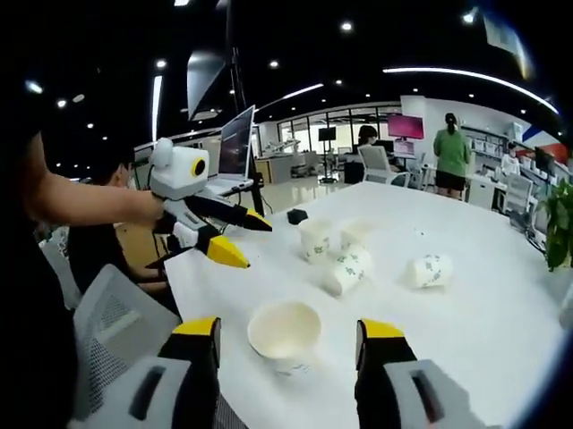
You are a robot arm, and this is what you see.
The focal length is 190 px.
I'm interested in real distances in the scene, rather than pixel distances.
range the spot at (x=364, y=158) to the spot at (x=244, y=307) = 227.0 cm
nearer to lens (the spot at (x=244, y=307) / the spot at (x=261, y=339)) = the spot at (x=261, y=339)
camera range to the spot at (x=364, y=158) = 205.9 cm
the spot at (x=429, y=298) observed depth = 25.5 cm
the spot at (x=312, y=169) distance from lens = 516.8 cm
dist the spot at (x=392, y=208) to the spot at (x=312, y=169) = 481.2 cm
